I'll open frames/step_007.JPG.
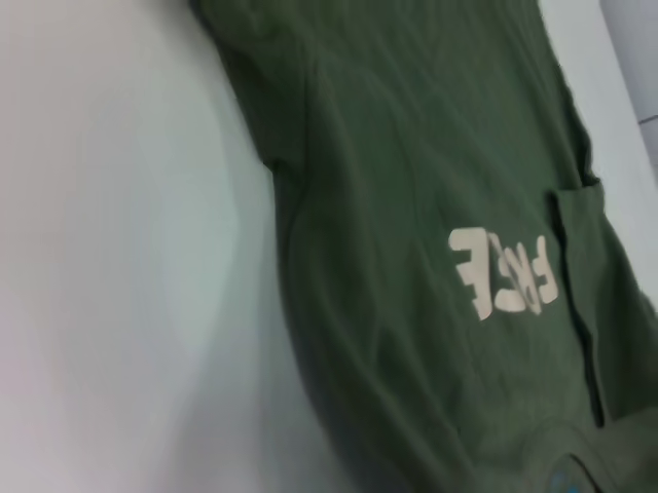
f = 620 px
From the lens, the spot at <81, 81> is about 20 centimetres away.
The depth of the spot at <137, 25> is 23 centimetres.
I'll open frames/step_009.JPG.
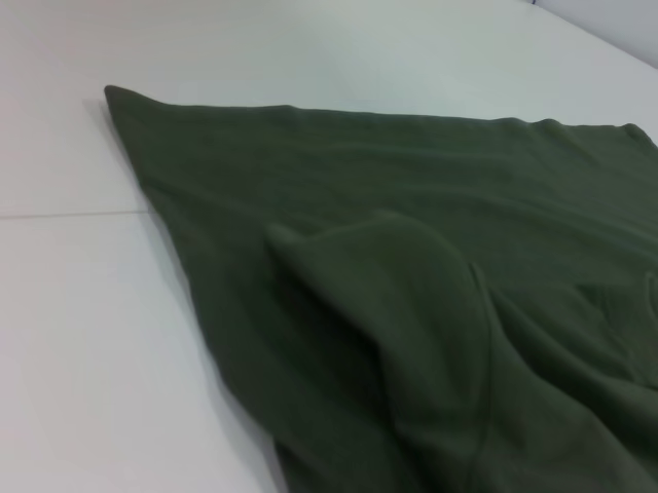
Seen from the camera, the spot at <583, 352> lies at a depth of 32 centimetres.
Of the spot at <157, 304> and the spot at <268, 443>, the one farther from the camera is the spot at <157, 304>.
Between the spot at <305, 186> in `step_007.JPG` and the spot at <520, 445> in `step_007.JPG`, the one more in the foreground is the spot at <305, 186> in `step_007.JPG`.
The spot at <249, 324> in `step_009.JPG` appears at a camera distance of 28 centimetres.
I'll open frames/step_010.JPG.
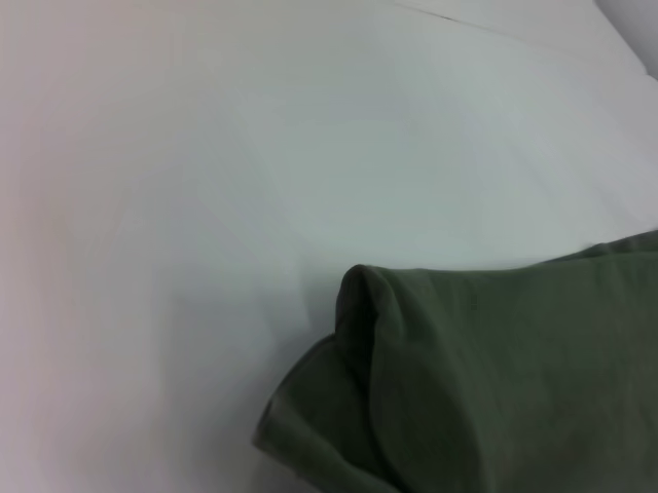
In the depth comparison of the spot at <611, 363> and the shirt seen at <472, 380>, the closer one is the shirt seen at <472, 380>.
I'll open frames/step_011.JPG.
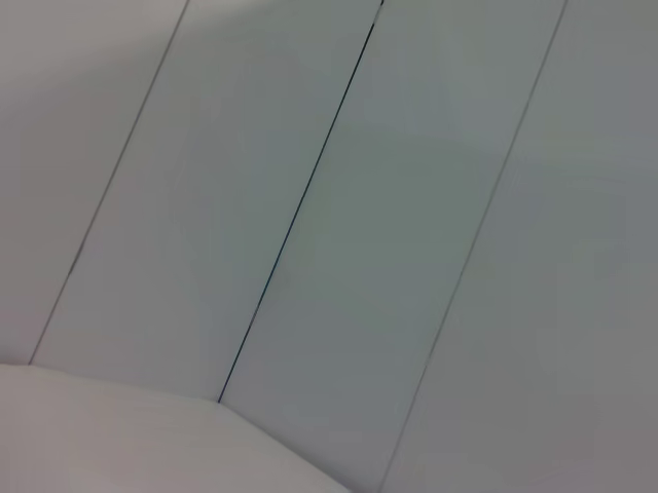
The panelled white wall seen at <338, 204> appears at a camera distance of 123 centimetres.
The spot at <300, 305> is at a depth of 122 centimetres.
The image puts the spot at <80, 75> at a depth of 93 centimetres.
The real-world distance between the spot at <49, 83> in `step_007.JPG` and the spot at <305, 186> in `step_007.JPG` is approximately 10 centimetres.
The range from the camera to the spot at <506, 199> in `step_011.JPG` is 103 centimetres.
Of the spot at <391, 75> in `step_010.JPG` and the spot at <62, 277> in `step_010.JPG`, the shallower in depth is the spot at <62, 277> in `step_010.JPG`.
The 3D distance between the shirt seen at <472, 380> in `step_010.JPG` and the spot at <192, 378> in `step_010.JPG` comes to 13 centimetres.
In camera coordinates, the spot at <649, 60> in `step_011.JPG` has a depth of 96 centimetres.
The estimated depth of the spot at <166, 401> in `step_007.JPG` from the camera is 19 centimetres.
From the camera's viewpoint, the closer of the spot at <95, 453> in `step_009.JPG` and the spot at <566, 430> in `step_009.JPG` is the spot at <95, 453> in `step_009.JPG`.
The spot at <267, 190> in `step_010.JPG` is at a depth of 30 centimetres.
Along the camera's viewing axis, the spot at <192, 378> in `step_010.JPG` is 22 centimetres out.
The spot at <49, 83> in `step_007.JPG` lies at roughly 19 centimetres from the camera.
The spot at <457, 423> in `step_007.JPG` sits 28 centimetres from the camera.
